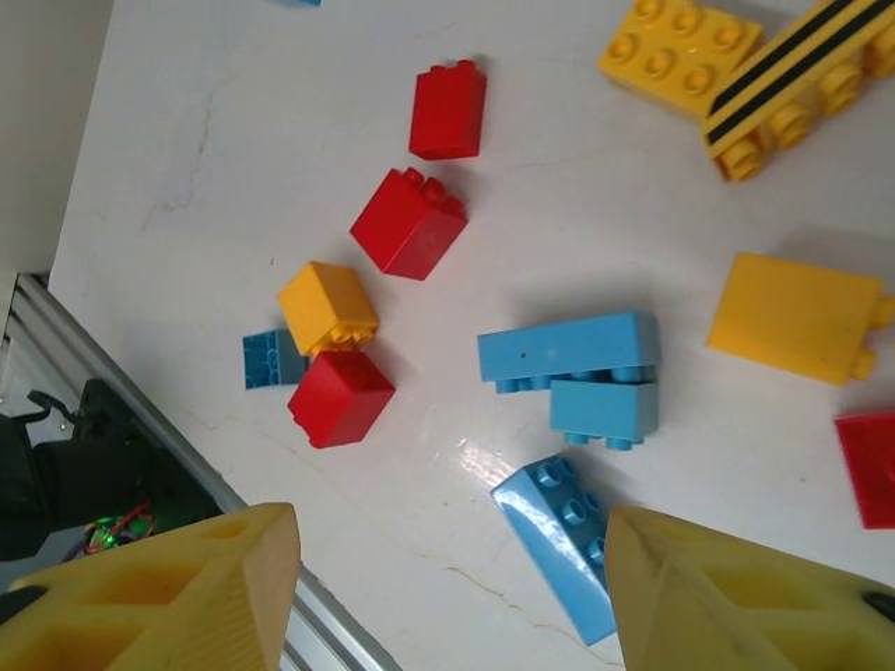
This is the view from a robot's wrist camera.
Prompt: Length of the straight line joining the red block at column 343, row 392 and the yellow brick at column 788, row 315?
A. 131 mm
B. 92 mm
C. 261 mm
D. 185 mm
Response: D

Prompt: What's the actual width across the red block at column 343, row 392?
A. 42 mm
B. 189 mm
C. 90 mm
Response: A

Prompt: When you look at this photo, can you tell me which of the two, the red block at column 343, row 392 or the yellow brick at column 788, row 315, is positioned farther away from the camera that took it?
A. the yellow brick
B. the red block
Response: B

